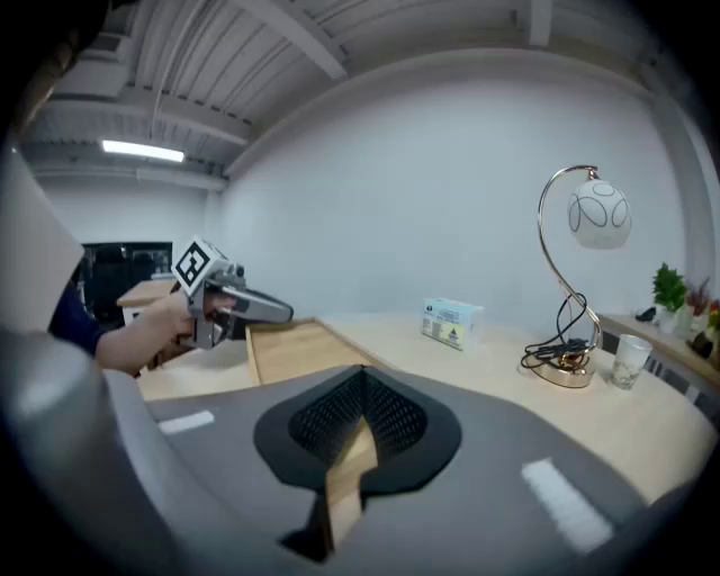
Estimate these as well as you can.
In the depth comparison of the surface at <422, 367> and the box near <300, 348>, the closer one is the box near <300, 348>.
